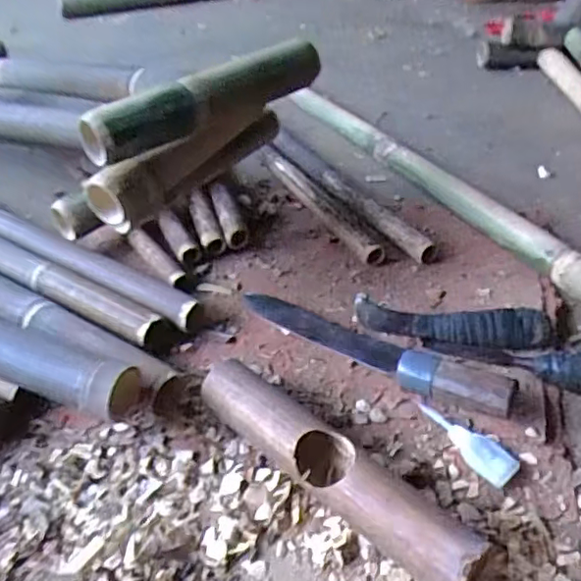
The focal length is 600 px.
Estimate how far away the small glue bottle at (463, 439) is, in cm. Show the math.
Edge pixels: (418, 402), (510, 481)
Real span ~ 11.2 cm
Span in the image = sqrt((510 - 418)**2 + (481 - 402)**2) = 121 px
Depth = focal length * real span / span in the image = 600 * 11.2 / 121 = 55.5 cm
